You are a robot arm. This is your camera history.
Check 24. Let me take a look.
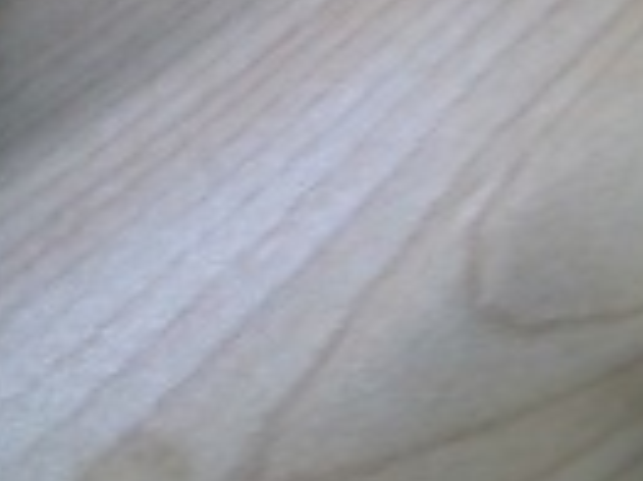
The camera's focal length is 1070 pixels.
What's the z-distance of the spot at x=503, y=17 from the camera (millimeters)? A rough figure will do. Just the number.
122

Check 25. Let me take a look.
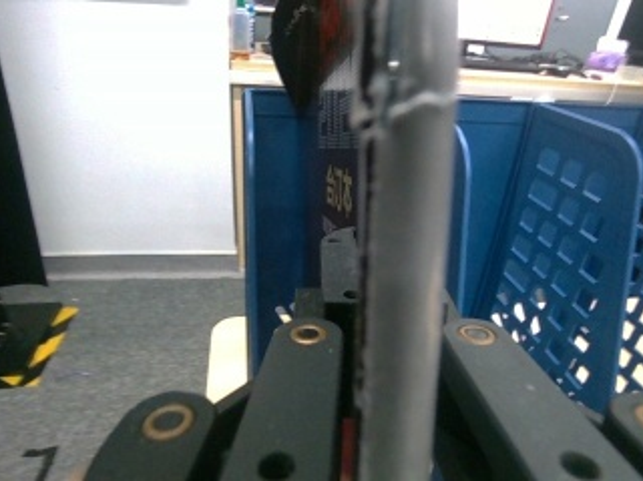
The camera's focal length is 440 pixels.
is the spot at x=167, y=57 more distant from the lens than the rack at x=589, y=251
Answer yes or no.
Yes

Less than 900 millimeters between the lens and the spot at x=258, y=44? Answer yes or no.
No

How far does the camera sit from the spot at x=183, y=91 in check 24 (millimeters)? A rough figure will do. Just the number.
110

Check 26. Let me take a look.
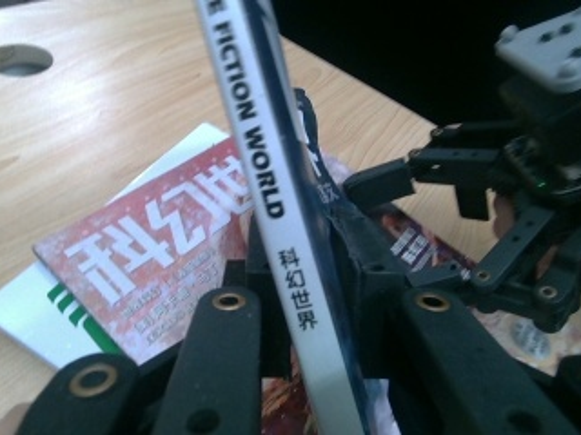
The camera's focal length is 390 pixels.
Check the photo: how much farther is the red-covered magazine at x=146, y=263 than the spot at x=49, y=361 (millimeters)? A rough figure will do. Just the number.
31

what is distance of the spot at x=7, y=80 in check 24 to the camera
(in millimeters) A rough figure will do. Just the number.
106

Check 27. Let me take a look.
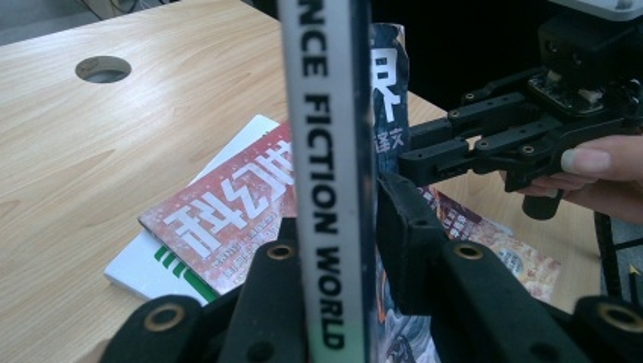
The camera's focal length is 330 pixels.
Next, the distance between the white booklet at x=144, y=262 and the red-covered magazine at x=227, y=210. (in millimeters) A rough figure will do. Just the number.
60

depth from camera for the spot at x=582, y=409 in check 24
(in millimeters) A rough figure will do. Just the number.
106

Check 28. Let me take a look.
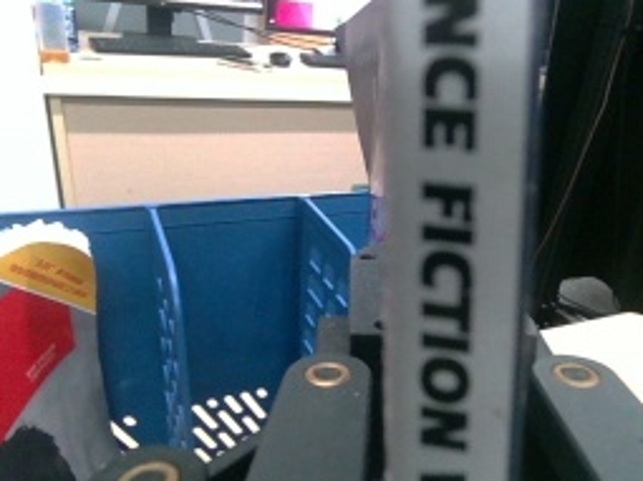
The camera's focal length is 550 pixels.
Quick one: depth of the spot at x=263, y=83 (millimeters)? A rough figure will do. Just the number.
1433

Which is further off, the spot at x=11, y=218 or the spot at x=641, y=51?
spot at x=641, y=51

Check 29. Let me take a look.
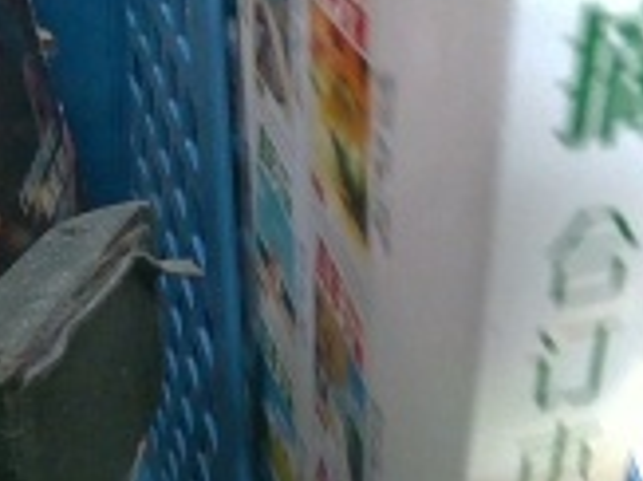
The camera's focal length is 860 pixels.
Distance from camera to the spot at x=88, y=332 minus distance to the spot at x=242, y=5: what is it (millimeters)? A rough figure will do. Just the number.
-48

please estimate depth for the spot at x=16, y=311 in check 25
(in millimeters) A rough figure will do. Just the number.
1336

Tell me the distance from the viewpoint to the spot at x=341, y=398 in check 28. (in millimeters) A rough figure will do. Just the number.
69

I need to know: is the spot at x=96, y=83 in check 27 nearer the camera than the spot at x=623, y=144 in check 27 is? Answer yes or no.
No

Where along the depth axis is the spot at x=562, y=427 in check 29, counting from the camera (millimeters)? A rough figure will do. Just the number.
60

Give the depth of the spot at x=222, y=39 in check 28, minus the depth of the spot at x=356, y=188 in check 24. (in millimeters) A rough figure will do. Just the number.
1786

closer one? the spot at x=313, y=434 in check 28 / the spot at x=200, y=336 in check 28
spot at x=313, y=434 in check 28

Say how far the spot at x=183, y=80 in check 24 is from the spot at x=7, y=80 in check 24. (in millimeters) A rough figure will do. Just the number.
19

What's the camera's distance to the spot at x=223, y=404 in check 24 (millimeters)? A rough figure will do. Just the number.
98

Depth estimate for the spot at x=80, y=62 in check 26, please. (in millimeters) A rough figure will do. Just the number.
329

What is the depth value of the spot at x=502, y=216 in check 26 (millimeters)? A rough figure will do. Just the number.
219

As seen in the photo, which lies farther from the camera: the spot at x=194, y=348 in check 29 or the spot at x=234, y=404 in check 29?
spot at x=194, y=348 in check 29

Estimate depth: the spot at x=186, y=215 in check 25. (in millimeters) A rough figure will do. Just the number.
1518

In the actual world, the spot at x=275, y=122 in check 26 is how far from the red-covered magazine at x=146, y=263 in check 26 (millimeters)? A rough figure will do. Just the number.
153

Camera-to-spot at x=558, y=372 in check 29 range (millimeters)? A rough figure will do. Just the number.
54

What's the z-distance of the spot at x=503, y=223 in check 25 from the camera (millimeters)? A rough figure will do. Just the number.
280

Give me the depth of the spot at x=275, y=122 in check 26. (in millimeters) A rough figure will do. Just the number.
66

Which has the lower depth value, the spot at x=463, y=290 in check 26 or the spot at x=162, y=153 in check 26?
spot at x=463, y=290 in check 26

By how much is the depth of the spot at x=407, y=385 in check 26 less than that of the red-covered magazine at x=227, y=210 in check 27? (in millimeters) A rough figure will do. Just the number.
160

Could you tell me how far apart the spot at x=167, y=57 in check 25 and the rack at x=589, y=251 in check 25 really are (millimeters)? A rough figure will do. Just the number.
1310

